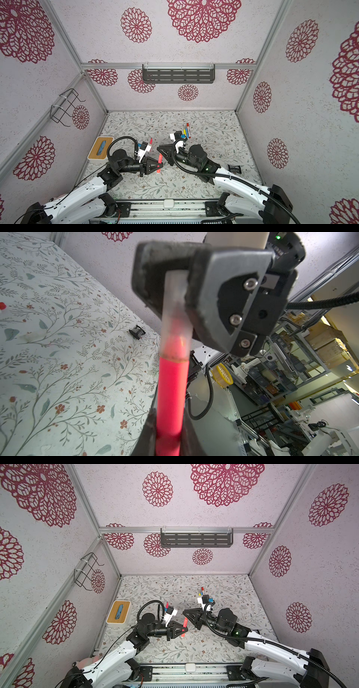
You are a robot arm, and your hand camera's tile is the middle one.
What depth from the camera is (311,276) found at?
0.539 m

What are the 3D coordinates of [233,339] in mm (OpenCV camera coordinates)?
(50, -2, 96)

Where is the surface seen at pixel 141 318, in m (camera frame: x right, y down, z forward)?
(-0.161, -0.134, 0.735)

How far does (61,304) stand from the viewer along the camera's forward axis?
1.294ft

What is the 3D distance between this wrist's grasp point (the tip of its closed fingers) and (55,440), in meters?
0.247

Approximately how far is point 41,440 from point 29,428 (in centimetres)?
2.6

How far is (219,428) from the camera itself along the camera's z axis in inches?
21.73

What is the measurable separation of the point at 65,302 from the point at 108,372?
268mm

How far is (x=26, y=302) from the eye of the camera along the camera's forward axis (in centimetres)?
32.6

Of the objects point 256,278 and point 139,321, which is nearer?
point 256,278

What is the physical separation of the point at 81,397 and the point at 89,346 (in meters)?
0.142

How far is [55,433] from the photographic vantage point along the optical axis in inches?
8.53

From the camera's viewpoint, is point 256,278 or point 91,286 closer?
point 256,278

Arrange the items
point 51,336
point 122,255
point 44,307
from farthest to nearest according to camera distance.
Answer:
point 122,255 > point 44,307 > point 51,336

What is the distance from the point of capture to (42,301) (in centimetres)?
35.6

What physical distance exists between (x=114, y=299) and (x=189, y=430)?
663 mm

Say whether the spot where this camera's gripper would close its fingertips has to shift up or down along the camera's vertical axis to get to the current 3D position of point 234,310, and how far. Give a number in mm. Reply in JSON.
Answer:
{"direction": "up", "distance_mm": 71}

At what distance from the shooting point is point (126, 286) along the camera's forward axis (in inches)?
26.73

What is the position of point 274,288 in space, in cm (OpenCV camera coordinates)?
(8.0, -3.9, 9.5)

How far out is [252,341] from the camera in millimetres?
97

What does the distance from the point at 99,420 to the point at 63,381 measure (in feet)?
0.358

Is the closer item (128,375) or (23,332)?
(23,332)

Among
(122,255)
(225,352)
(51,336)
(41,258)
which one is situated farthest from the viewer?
(122,255)

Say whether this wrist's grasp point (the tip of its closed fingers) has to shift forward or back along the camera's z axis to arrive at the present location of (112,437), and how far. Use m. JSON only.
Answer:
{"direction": "forward", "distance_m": 0.175}

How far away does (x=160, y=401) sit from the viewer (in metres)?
0.069

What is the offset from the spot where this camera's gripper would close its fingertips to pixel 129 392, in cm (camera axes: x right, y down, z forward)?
(-11.3, 8.3, 26.8)

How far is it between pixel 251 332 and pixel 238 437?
739 mm
